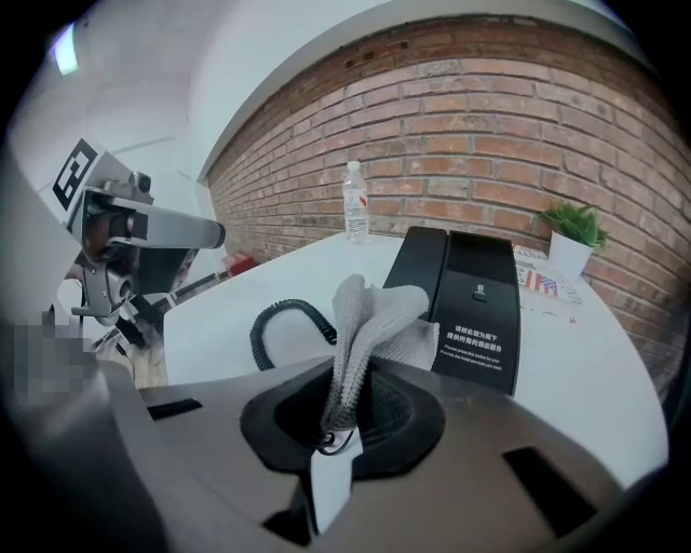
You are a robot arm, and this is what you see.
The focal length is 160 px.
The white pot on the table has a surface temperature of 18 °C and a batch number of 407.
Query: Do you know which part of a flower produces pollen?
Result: The anther, which is part of the stamen, produces pollen.
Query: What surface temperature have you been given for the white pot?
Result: The white pot's surface temperature is 18 °C.
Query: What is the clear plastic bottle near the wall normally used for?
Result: It is normally used for holding a drink such as water.
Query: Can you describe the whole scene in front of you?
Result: A grey textured cloth is at the center of your gripper, above a white table. On the table are a black device with a coiled cord, a clear plastic bottle, some printed paper and a green plant in a white pot. A brick wall stands behind the table, and robotic equipment is visible on the left.
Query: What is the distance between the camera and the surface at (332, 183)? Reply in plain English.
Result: About 58.1 centimeters.
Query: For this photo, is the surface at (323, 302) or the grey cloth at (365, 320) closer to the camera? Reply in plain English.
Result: The grey cloth at (365, 320) is closer.
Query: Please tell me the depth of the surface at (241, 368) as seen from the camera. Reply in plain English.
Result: The depth is 14.5 centimeters.
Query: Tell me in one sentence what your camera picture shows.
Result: It shows a wide-angle view of a gripper with a grey cloth over a white table that has a black device, a bottle and a potted plant on it, next to a brick wall.
